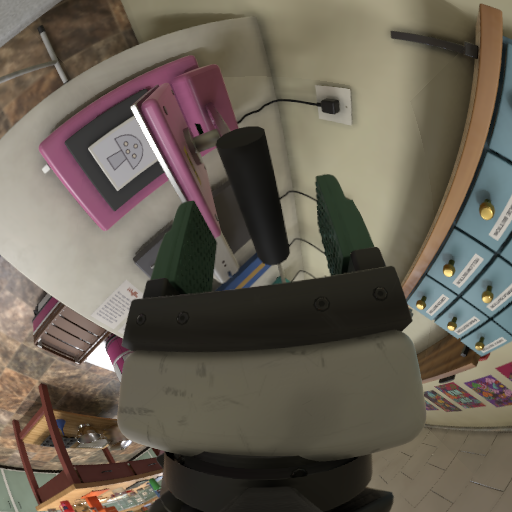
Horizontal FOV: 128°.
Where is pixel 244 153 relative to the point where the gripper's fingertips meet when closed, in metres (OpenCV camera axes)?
(-0.007, -0.019, -0.037)

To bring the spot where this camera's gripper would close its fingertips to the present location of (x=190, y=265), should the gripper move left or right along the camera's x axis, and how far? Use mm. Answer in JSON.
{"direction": "left", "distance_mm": 33}

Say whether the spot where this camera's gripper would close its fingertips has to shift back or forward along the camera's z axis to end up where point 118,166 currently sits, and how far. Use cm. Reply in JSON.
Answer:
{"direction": "forward", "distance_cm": 16.3}

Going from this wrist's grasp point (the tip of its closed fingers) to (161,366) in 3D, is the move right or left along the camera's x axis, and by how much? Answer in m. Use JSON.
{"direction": "left", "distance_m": 0.031}

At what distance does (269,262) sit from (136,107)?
14.1cm

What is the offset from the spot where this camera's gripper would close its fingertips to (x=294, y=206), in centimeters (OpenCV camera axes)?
(13.4, -15.0, 66.0)

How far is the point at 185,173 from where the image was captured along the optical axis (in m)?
0.165

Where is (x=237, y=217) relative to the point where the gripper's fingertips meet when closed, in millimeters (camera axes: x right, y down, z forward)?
(-50, -73, 449)

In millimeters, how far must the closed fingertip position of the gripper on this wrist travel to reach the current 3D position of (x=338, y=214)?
52

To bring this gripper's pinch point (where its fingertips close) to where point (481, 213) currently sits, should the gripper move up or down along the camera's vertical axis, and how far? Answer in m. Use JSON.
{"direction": "up", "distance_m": 0.020}

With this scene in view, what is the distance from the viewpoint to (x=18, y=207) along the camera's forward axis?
0.739 ft

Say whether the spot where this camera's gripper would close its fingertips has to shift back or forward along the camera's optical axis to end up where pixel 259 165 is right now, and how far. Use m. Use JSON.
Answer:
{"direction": "back", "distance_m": 0.030}

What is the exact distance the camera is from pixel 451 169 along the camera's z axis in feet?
0.969

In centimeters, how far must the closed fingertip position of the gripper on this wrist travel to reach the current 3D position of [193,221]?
3.8

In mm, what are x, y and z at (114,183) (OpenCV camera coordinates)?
(-223, -114, 301)

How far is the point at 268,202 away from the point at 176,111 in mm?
169

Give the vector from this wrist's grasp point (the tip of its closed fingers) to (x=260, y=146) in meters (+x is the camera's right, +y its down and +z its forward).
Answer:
(0.000, -0.023, -0.036)

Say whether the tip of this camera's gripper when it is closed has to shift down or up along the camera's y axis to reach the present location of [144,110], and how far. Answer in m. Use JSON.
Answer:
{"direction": "up", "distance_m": 0.072}

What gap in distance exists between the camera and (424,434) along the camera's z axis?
118.4 centimetres

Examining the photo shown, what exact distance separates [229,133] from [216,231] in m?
0.126
